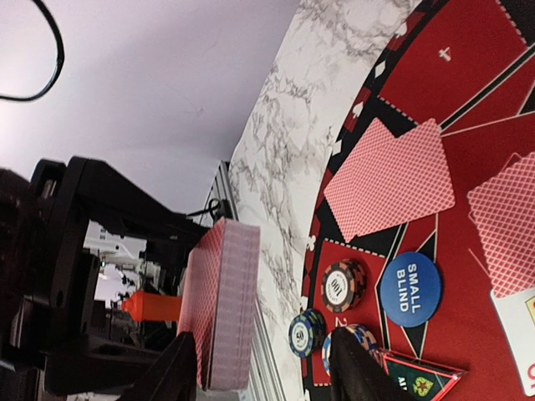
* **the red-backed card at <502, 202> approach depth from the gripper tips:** 4.1 cm
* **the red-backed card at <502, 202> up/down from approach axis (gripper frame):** Up 3.5 cm
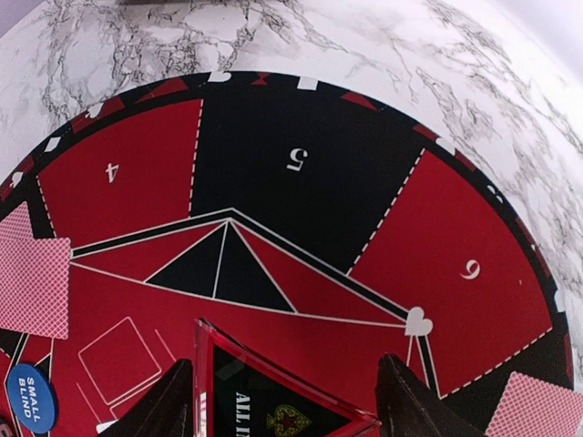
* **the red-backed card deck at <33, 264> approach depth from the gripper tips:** 7.0 cm
